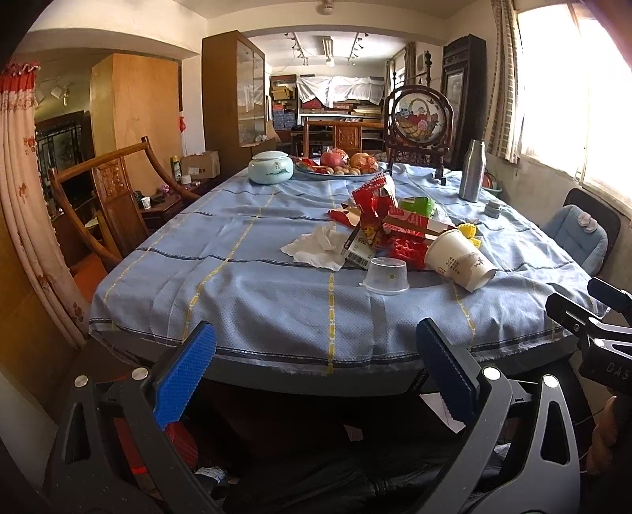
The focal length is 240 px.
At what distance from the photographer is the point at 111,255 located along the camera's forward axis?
1.607 ft

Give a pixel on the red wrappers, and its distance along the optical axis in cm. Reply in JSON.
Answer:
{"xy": [375, 210], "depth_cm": 33.5}

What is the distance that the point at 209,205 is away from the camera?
1.683ft

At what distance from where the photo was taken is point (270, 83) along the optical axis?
13.630 ft

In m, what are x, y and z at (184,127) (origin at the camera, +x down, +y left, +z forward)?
(-1.363, 1.435, 2.084)

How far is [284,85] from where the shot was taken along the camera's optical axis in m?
4.181

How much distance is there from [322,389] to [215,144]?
103.11 inches

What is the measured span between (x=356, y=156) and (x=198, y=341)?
31.29 inches

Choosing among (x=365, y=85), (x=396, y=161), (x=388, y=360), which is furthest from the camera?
(x=365, y=85)

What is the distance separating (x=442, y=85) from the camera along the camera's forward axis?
5.522 feet

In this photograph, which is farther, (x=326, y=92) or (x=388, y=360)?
(x=326, y=92)

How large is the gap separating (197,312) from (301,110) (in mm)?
5117

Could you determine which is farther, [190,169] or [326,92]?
[326,92]

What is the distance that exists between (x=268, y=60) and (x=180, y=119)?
2474 millimetres

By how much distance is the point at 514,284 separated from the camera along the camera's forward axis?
0.269 m

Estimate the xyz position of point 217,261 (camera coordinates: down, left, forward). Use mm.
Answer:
(11, 140, 321)

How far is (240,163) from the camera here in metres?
2.344

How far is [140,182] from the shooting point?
64.62 inches
